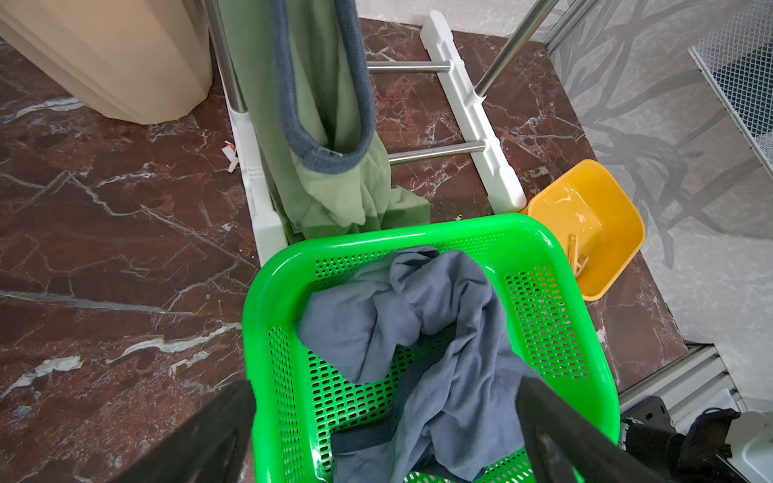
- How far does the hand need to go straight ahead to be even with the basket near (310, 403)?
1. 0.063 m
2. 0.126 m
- 2
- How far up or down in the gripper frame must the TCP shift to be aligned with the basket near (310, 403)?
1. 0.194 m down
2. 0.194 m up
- 1
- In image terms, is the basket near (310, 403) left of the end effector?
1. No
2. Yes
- 2
